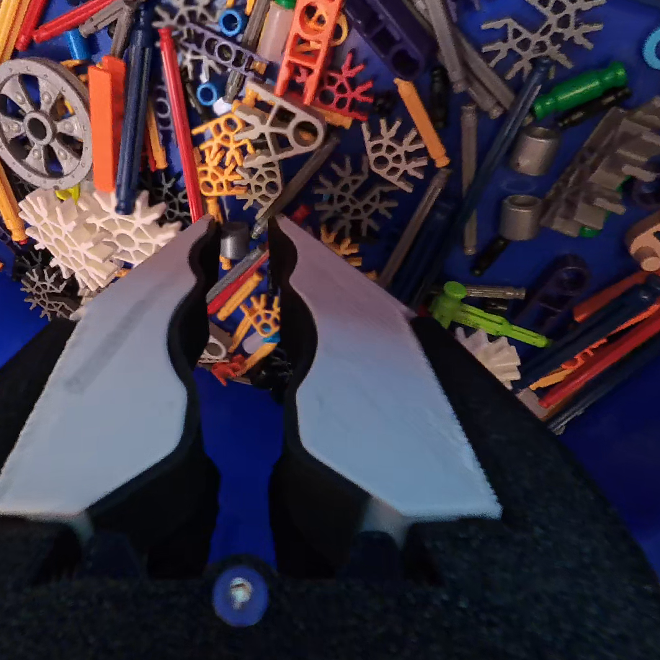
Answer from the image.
The distance separating the small grey cylinder at (233, 240) and the grey spoked wheel at (36, 126) is roughly 2.7 in.
From the viewpoint of this photo, the small grey cylinder at (233, 240) is 5.5 in away.
As for the grey spoked wheel at (36, 126) and pixel (657, 130), the farther away is the grey spoked wheel at (36, 126).
Ranking pixel (614, 203) and pixel (486, 210) by depth, the farther comes out as pixel (486, 210).
Pixel (352, 232) is at a depth of 5.6 in.
As far as I can tell, pixel (564, 410) is 6.7 in from the camera.
Depth comparison of pixel (525, 331) and pixel (335, 80): the farther is pixel (525, 331).
Straight-line distance, pixel (525, 331) to pixel (657, 130): 2.5 in.
